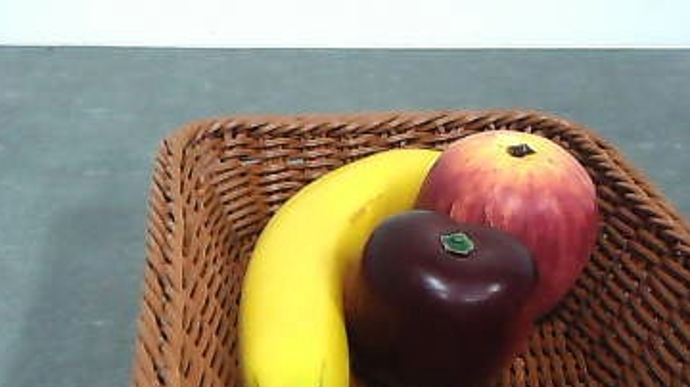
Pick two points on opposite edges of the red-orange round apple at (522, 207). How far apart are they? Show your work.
True size ≈ 6.7 cm
Edges: (454, 143), (584, 266)
Apparent size = √((584 - 454)² + (266 - 143)²) = 179 px
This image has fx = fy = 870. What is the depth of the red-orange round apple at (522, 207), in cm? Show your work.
Depth = focal length · true size / apparent size = 870 · 6.7 / 179 = 32.6 cm
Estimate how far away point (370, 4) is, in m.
0.683
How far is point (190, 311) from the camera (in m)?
0.279
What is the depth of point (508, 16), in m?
0.692
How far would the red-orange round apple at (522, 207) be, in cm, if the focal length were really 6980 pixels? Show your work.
Depth = focal length · true size / apparent size = 6980 · 6.7 / 179 = 261.3 cm
